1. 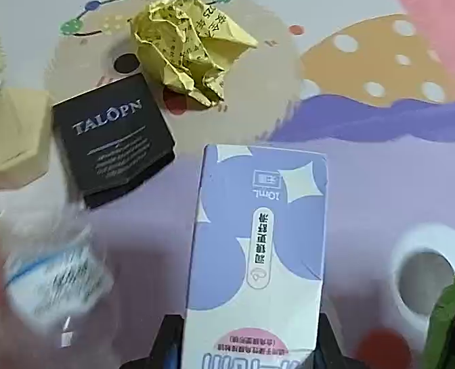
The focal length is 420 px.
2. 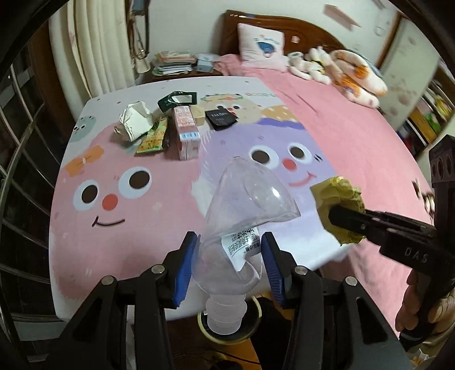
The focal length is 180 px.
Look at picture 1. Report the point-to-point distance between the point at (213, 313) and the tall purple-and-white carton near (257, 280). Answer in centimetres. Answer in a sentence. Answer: I'd say 1.4 cm.
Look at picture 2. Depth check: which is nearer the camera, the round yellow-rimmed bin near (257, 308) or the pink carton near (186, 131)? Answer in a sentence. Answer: That would be the pink carton.
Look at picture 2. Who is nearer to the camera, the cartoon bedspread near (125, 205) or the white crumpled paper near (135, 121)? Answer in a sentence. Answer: The cartoon bedspread is in front.
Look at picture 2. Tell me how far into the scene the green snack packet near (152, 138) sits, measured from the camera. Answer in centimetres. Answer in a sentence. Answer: The depth is 31.4 cm.
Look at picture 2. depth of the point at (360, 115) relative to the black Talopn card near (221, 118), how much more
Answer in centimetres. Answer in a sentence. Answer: That's about 61.9 cm.
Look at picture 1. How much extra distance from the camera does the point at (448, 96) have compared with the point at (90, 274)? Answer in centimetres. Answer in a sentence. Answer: I'd say 8.6 cm.
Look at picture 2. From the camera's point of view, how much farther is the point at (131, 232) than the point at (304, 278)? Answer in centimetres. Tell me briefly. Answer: 17.7 cm.
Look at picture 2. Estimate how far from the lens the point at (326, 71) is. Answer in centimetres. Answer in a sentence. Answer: It's about 117.3 cm away.
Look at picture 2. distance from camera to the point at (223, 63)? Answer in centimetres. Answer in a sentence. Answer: That's 96.1 cm.
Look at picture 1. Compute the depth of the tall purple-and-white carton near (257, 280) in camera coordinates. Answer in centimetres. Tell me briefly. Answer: Estimated at 10.2 cm.
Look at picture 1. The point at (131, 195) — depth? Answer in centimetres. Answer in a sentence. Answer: That's 22.8 cm.
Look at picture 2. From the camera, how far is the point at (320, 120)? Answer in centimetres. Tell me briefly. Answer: 74.9 cm or so.
